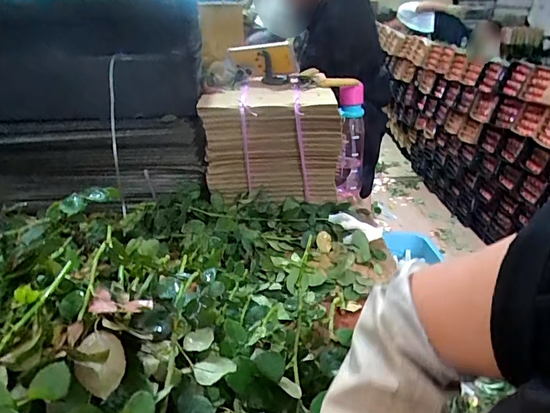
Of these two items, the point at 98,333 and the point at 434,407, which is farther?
the point at 98,333

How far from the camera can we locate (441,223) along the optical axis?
2573mm

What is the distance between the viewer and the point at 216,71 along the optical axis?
927 mm

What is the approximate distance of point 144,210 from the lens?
0.91 m

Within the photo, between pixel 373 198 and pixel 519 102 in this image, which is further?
pixel 373 198

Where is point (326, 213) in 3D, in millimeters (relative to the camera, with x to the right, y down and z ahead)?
(114, 16, 938)

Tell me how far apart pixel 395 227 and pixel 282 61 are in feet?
6.14

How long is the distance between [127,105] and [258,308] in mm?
486

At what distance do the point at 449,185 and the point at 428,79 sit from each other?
67.8cm

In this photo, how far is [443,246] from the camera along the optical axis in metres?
2.33

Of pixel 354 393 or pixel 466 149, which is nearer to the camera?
pixel 354 393

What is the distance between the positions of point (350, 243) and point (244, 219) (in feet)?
0.78

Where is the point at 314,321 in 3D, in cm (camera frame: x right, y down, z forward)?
(6.5, 19.2, 70.1)

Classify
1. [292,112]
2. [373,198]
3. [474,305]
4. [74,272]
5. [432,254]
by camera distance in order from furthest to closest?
[373,198] → [432,254] → [292,112] → [74,272] → [474,305]

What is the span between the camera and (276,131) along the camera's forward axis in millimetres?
859

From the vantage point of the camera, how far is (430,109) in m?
2.70

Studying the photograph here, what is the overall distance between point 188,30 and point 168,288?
526 millimetres

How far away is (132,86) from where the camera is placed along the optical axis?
2.840 feet

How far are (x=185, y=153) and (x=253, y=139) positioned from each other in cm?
15.3

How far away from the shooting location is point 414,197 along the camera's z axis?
9.316 feet

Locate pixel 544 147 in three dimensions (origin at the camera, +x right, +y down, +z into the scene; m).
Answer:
(1.119, -0.247, 1.747)

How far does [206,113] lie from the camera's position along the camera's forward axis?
32.58 inches

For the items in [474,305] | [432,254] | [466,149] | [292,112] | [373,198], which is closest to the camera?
[474,305]
